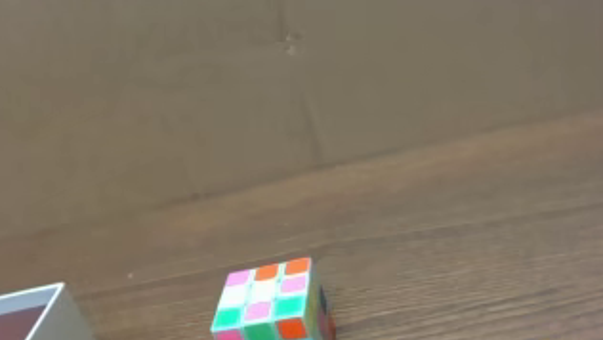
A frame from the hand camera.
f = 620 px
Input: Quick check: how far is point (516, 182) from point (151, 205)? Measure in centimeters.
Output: 37.8
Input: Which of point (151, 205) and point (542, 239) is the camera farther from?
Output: point (151, 205)
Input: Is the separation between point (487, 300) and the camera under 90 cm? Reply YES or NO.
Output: YES
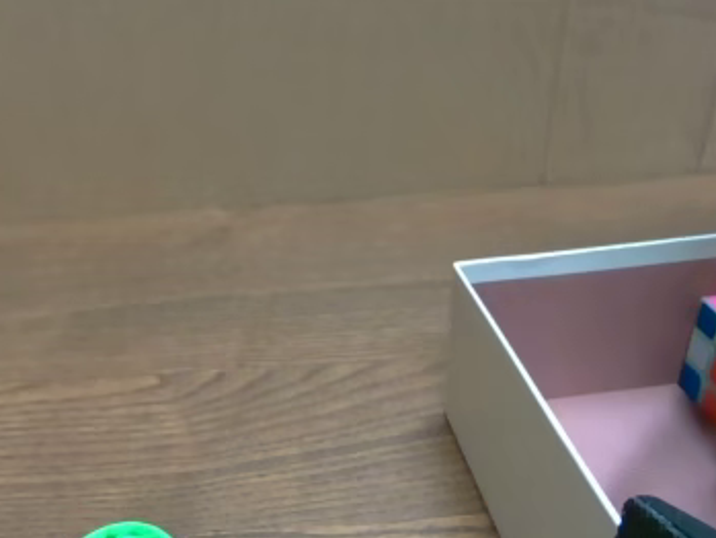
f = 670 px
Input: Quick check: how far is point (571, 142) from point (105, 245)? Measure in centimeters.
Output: 41.4
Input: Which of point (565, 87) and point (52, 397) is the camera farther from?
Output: point (565, 87)
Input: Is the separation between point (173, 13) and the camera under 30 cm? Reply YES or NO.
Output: NO
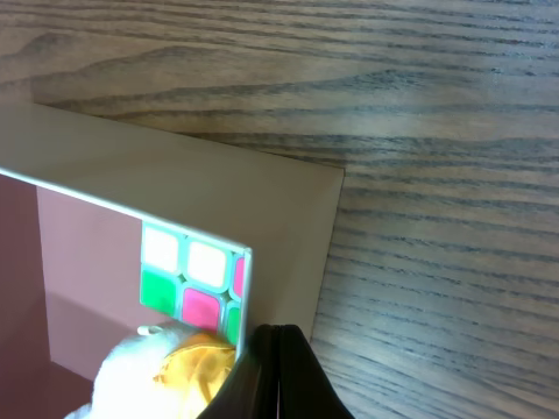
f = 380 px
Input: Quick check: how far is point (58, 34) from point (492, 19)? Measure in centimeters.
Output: 20.2
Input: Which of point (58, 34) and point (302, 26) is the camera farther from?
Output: point (58, 34)
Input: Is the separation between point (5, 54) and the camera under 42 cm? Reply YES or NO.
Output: YES
